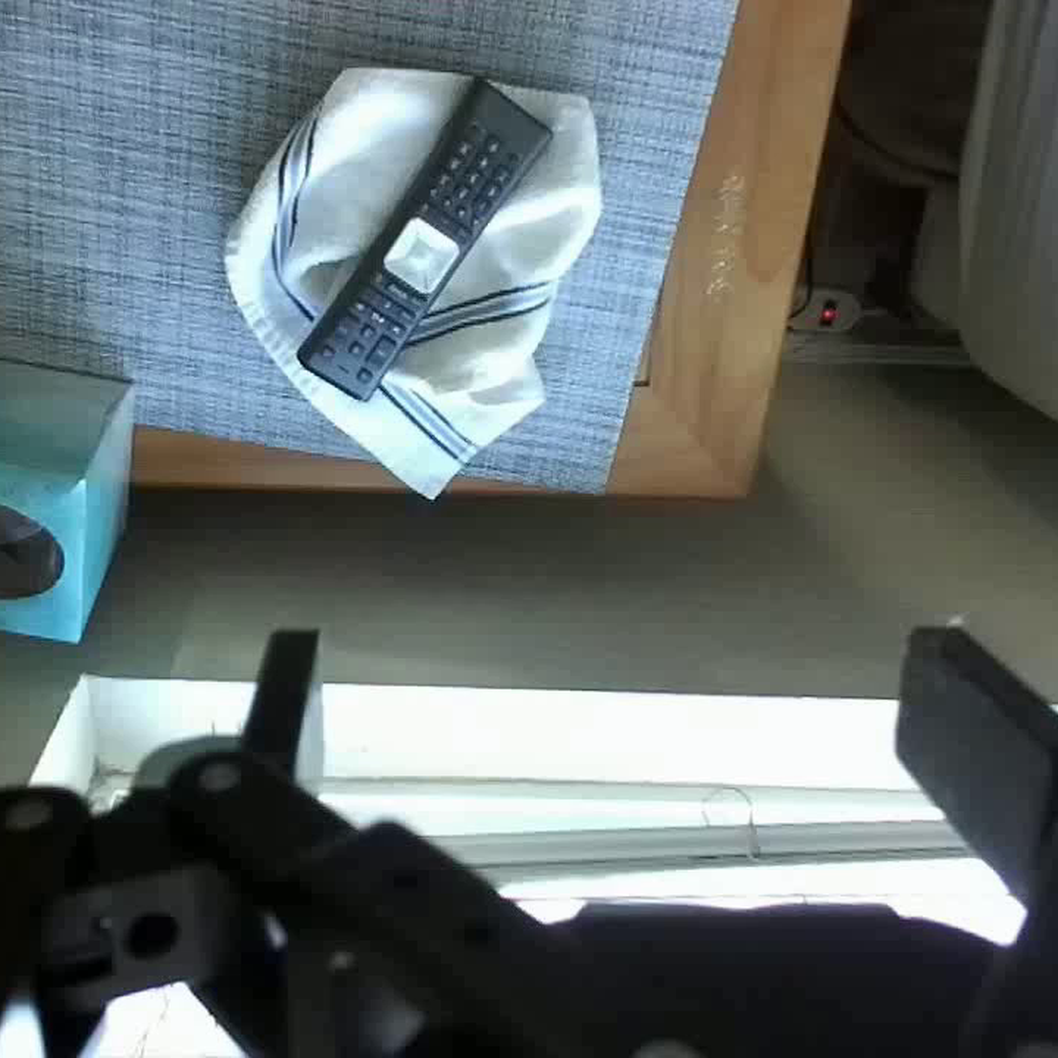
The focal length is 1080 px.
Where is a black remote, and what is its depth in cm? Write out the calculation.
Location: (494, 141)
Edge pixels: (334, 384), (515, 104)
Size in the image = sqrt((515 - 334)^2 + (384 - 104)^2) = 333 px
True size: about 18.5 cm
Distance from the camera = focal length * true size / size in the image = 1080 * 18.5 / 333 = 60.0 cm
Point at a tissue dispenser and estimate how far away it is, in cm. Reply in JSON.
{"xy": [3, 460], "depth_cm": 58.4}
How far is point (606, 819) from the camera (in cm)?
70.3
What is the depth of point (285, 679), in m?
0.14
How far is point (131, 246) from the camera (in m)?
0.65
